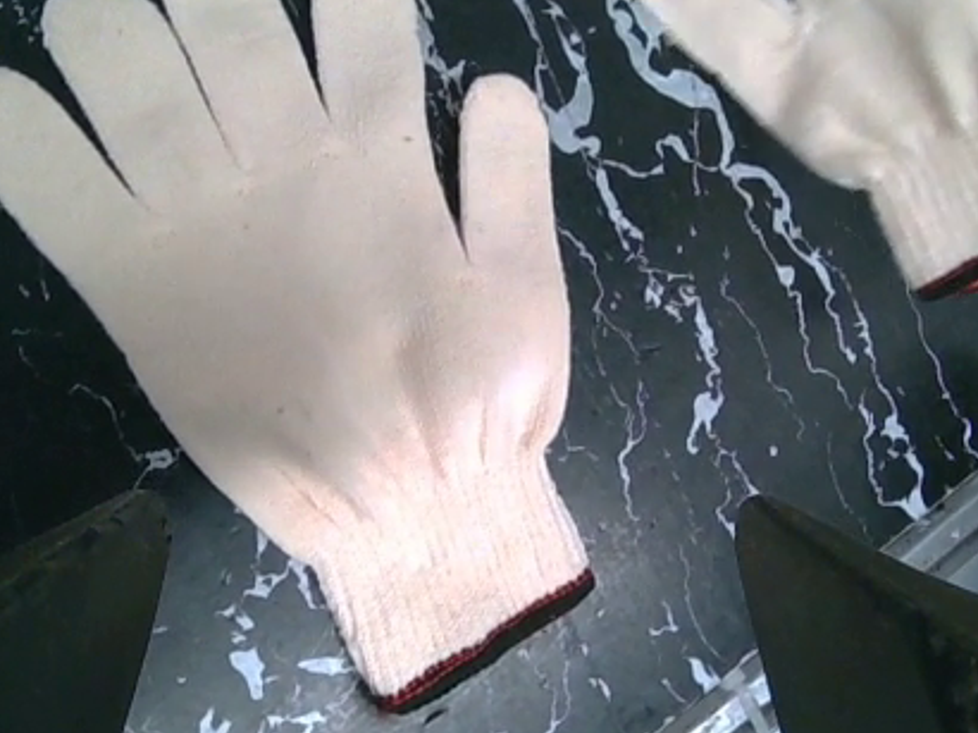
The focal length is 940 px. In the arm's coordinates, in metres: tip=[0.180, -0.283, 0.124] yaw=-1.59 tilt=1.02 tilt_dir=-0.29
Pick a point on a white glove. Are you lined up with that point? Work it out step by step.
White glove: at (354, 359)
Spot straight below the gripper: (289, 501)
Gap right in the picture ≈ 0.016 m
Gap up in the picture ≈ 0.038 m
Picture right, in the arm's axes = (cos(yaw), sin(yaw)) = (cos(-1.59), sin(-1.59)) = (-0.019, -1.000)
Picture up, in the arm's axes = (-sin(yaw), cos(yaw)) = (1.000, -0.019)
Move = gap right * picture right + gap up * picture up = 0.016 * (-0.019, -1.000) + 0.038 * (1.000, -0.019) = (0.038, -0.017) m
Goal = tip + move = (0.180, -0.283) + (0.038, -0.017) = (0.218, -0.300) m
Length of the move = sqrt(0.038^2 + (-0.017)^2) = 0.042 m
Lined up (within 0.02 m)? 0.042 >= 0.02, so no
